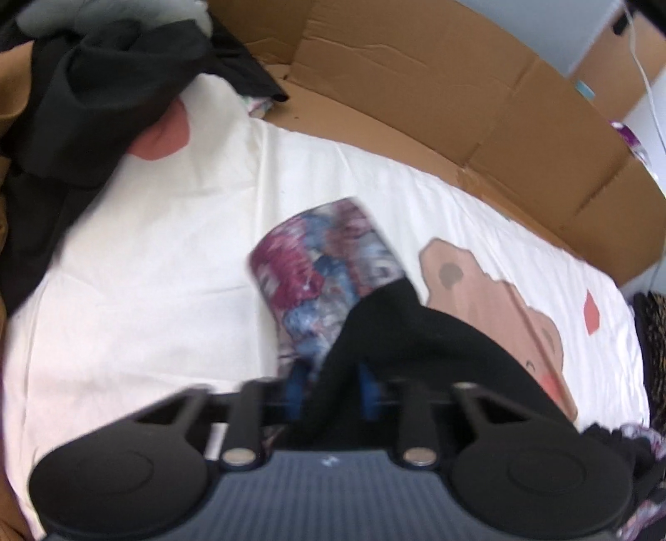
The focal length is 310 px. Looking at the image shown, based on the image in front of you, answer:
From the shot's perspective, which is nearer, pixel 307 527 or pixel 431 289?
pixel 307 527

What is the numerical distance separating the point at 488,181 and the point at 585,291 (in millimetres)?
229

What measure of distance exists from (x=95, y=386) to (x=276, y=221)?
6.38 inches

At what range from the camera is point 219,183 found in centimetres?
20.9

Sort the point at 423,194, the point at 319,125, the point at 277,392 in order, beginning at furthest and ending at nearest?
the point at 319,125 > the point at 423,194 > the point at 277,392

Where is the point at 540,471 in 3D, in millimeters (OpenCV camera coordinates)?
(44, 37, 46)

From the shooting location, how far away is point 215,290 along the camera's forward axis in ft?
0.59

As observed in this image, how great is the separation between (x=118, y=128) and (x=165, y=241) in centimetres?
8.0

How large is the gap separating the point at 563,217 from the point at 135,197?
1.844 ft

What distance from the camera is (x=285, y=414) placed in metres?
0.09

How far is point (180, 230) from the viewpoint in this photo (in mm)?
183

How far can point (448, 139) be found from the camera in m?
0.38

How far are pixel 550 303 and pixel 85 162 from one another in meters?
0.45

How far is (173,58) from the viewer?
134 mm

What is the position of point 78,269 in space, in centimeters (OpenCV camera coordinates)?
(-15.4, -1.5, 14.2)

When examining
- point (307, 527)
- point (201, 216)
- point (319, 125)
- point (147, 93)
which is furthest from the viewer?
point (319, 125)

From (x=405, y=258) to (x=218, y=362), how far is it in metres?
0.16

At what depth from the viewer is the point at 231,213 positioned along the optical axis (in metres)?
0.20

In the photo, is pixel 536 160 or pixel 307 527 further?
pixel 536 160

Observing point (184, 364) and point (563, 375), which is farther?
point (563, 375)

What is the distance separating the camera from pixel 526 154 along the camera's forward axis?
1.146 ft

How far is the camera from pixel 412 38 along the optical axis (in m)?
0.28

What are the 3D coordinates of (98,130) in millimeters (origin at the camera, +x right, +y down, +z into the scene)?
(-132, -93, 120)
